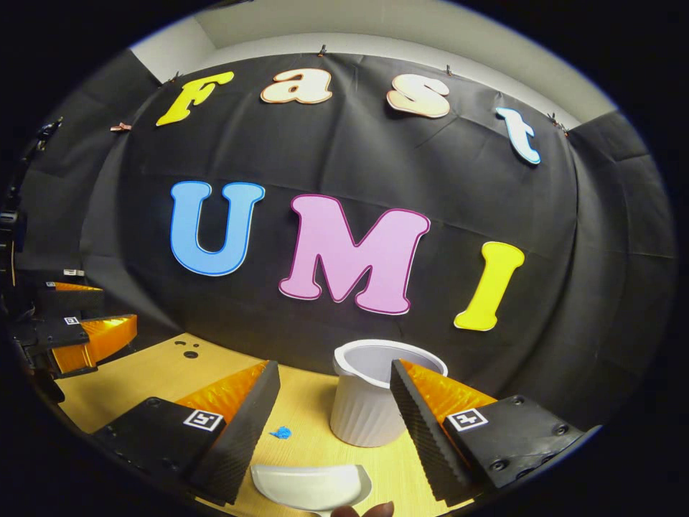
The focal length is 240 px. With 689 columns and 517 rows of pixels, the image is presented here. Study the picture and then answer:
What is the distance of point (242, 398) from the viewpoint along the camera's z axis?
0.086 metres

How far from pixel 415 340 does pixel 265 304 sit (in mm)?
442

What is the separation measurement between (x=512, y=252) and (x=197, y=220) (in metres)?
0.917

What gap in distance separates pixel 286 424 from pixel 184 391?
0.277 metres

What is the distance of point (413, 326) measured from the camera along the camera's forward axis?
58.8 centimetres

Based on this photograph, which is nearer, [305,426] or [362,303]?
[305,426]

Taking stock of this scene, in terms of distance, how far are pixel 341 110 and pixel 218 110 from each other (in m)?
0.404

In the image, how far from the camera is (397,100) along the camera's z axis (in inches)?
19.35

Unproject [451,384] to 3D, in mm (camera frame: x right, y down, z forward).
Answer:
(61, 79, 99)

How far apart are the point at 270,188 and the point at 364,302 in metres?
0.415

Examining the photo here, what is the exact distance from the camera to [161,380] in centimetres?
37.4

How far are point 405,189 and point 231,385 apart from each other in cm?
55.7

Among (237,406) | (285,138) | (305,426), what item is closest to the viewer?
(237,406)

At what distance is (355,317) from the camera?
59.4 cm

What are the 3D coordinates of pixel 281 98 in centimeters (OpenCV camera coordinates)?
(-17.8, -53.9, 50.2)

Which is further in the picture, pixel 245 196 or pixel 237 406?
pixel 245 196

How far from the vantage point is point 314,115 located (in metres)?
0.510

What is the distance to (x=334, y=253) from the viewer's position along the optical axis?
0.562 meters

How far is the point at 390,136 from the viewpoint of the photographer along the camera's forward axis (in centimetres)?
51.4

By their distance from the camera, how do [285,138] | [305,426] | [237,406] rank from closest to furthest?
[237,406] → [305,426] → [285,138]

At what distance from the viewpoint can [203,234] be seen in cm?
57.4

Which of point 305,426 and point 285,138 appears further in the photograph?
point 285,138

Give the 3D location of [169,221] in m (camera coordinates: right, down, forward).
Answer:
(-0.564, -0.141, 0.574)
